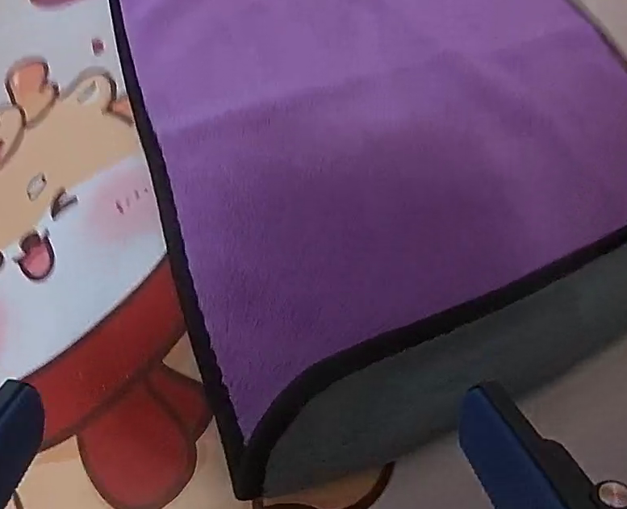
What distance is point (195, 180) from the camera at? (in cm)
Answer: Depth: 21 cm.
how far away is point (456, 194) from the camera in this shot
(in cm)
Answer: About 21 cm from the camera.
Find the depth of point (102, 300). (in cm)
Answer: Roughly 19 cm.
Less than 40 cm from the camera: is that where point (56, 490) is?
Answer: Yes.
Depth of point (106, 377) from the viewer? (in cm)
Answer: Estimated at 18 cm.
Say how far point (102, 300) is from point (302, 437). (in cm)
Answer: approx 10 cm
How far away does point (302, 437) sit from the point where this was shot? (in cm)
Answer: 15 cm, roughly.
I want to know how far point (224, 228) is from the camera. (in cm)
Answer: 20 cm, roughly.
